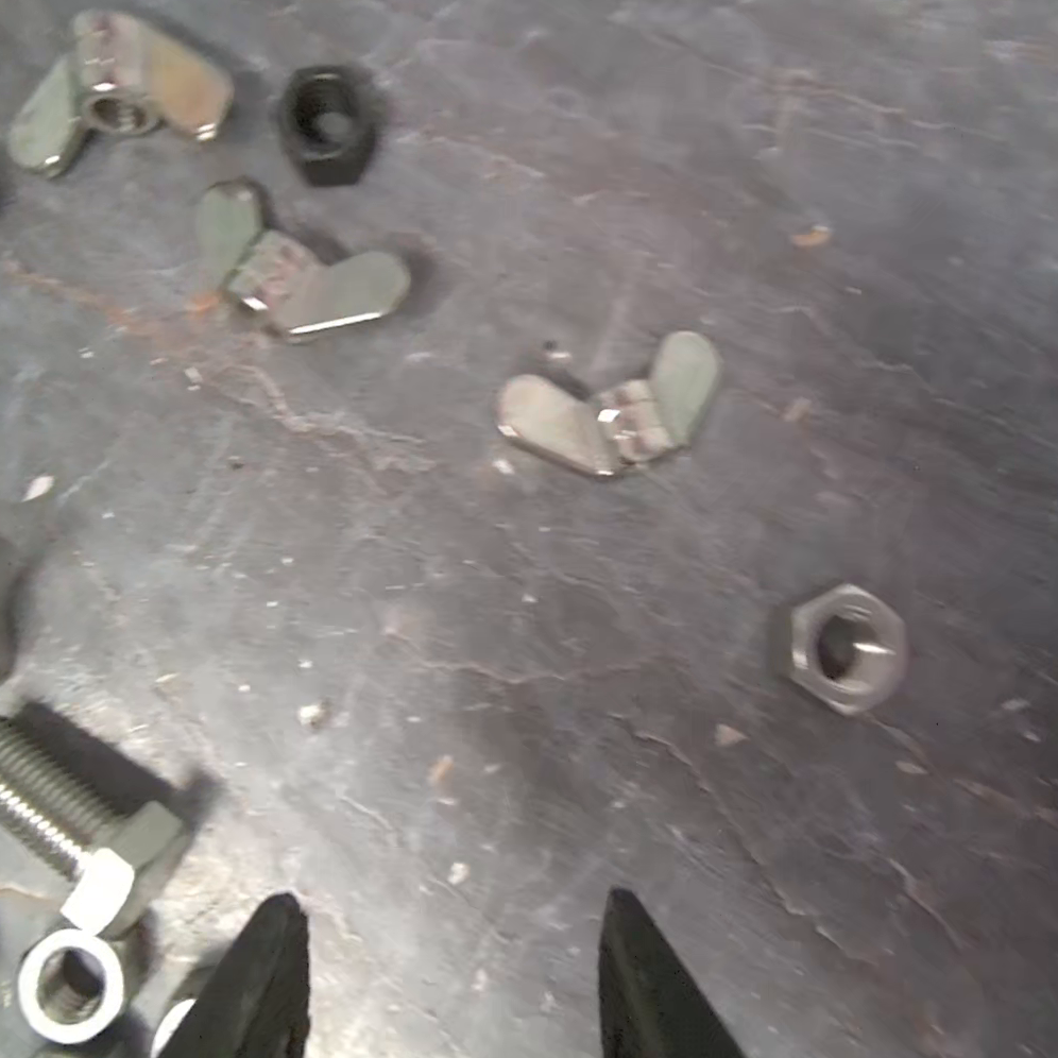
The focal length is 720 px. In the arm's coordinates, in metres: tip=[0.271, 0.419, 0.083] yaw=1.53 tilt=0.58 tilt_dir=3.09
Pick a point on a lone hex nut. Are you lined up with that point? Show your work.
Lone hex nut: at (849, 645)
Where the gripper would land: (442, 815)
Error right in the picture ≈ 0.088 m
Error up in the picture ≈ 0.036 m
Picture right, in the arm's axes = (cos(yaw), sin(yaw)) = (cos(1.53), sin(1.53)) = (0.041, 0.999)
Picture up, in the arm's axes = (-sin(yaw), cos(yaw)) = (-0.999, 0.041)
Move = error right × picture right + error up × picture up = 0.088 × (0.041, 0.999) + 0.036 × (-0.999, 0.041) = (-0.032, 0.089) m
Target = tip + move = (0.271, 0.419) + (-0.032, 0.089) = (0.239, 0.508) m
Length of the move = √((-0.032)² + 0.089²) = 0.095 m
Lined up (within 0.02 m)? 0.095 ≥ 0.02, so no
